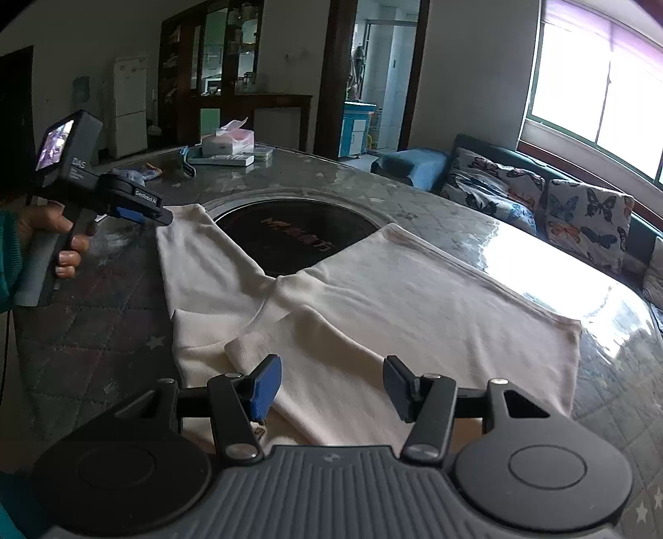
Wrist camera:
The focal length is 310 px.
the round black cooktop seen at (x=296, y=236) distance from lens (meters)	0.38
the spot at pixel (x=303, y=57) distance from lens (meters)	2.18
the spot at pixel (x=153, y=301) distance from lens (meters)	0.25
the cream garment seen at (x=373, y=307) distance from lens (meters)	0.27
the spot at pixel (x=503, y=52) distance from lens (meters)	1.34
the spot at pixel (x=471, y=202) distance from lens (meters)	1.51
